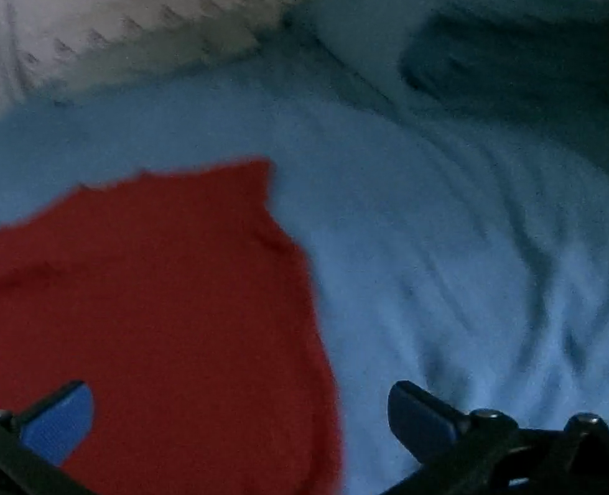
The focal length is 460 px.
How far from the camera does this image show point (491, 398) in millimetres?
265

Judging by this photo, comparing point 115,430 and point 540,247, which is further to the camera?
point 540,247

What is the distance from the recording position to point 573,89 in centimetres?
67.4

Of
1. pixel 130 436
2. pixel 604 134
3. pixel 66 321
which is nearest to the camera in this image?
pixel 130 436

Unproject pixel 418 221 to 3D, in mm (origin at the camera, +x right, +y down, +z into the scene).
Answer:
(114, -27, 451)

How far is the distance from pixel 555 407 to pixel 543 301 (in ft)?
0.328

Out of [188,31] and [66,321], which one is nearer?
[66,321]

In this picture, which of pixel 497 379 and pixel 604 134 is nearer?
pixel 497 379

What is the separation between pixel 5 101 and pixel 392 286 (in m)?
1.989

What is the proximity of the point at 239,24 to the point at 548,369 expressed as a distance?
178.8 cm

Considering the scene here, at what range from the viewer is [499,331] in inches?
12.22

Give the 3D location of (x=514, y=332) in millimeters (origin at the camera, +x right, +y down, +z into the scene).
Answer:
(154, 57, 306)

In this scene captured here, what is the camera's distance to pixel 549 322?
1.005ft

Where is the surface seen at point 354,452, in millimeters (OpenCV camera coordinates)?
(32, 120, 255)

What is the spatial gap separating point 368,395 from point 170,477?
0.449ft

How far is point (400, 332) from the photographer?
333 mm

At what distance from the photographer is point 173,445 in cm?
26.2

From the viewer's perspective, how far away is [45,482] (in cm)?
5.9

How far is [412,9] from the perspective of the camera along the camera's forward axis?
64.3cm

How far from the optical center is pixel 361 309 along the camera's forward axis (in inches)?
14.25

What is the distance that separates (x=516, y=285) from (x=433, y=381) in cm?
11.8

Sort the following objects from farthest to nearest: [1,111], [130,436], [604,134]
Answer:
[1,111]
[604,134]
[130,436]

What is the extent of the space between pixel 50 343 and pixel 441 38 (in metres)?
0.666
